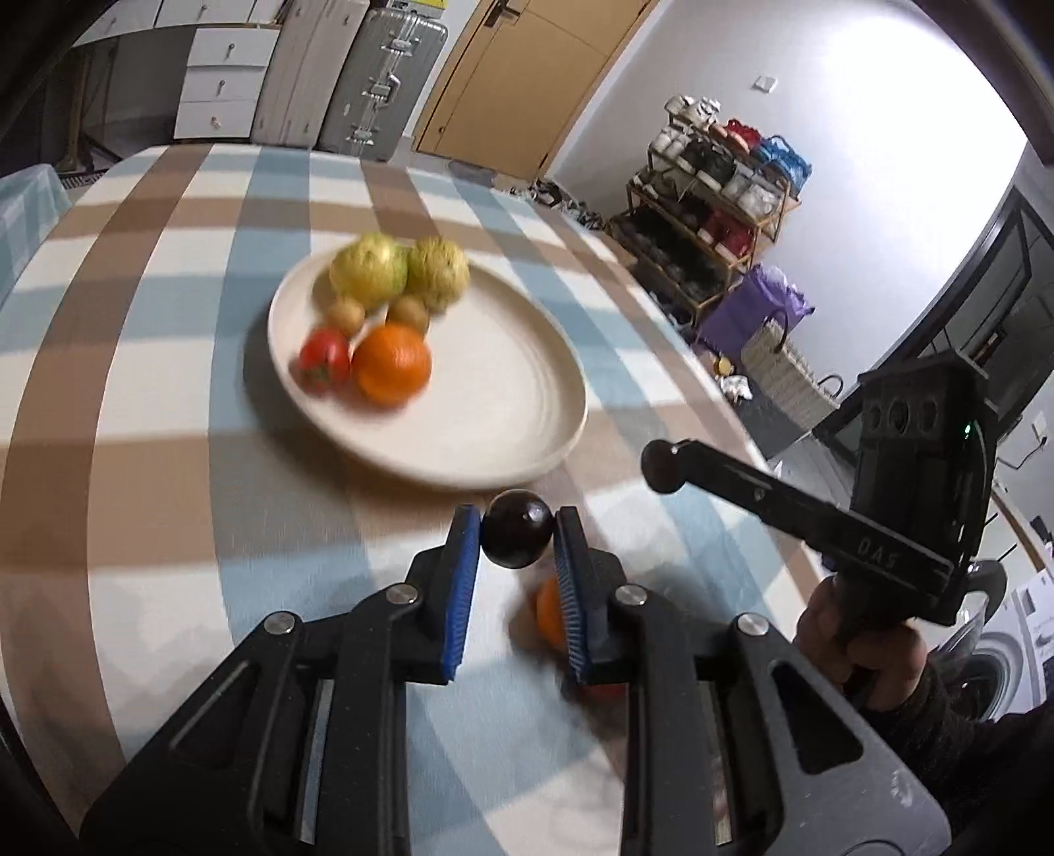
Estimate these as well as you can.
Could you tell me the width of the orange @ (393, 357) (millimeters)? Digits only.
41
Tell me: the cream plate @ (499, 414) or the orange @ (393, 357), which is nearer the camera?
orange
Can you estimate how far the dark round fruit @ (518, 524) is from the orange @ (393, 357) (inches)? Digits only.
4.2
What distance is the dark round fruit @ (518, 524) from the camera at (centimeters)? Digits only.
12.4
